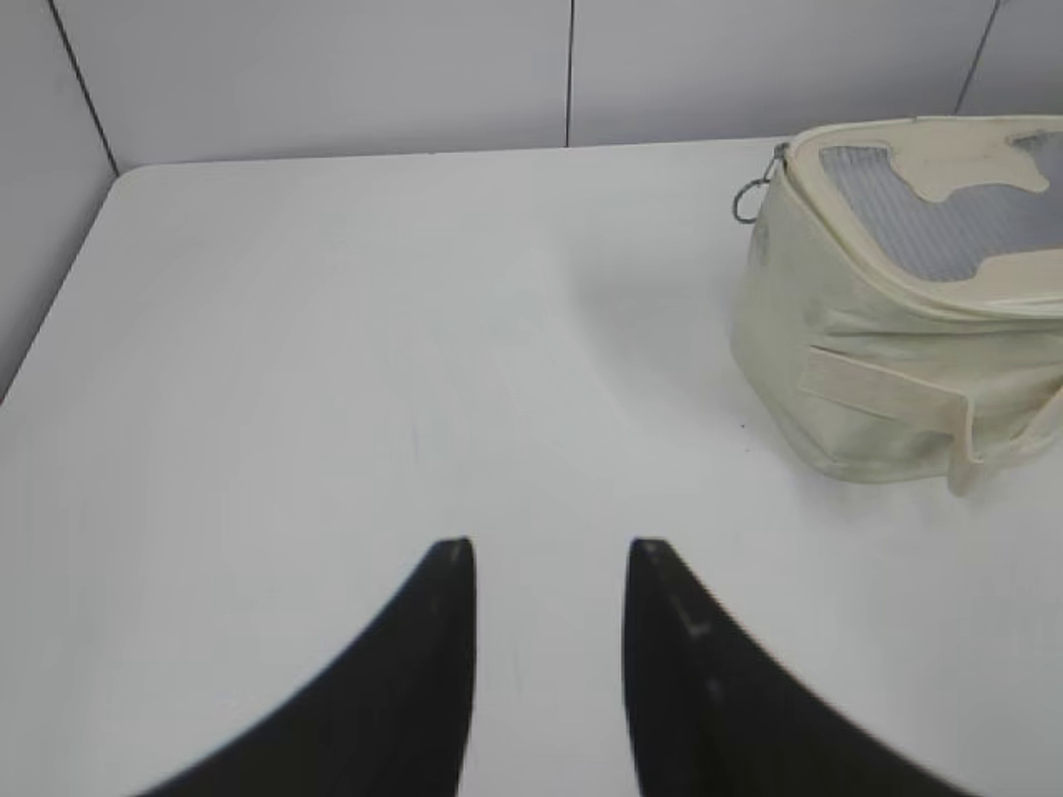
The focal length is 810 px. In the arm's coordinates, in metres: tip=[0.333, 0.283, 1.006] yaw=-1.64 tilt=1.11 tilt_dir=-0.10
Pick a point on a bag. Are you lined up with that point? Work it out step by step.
Bag: pixel (906, 351)
Going straight down, the gripper lands: below the picture
Offset right in the picture ≈ 0.157 m
Offset up in the picture ≈ 0.181 m
Picture right, in the arm's axes = (cos(yaw), sin(yaw)) = (cos(-1.64), sin(-1.64)) = (-0.069, -0.998)
Picture up, in the arm's axes = (-sin(yaw), cos(yaw)) = (0.998, -0.069)
Move = offset right × picture right + offset up × picture up = 0.157 × (-0.069, -0.998) + 0.181 × (0.998, -0.069) = (0.170, -0.169) m
Goal = tip + move = (0.333, 0.283) + (0.170, -0.169) = (0.503, 0.114) m
Length of the move = √(0.170² + (-0.169)²) = 0.240 m
Lined up (within 0.02 m)? 0.240 ≥ 0.02, so no
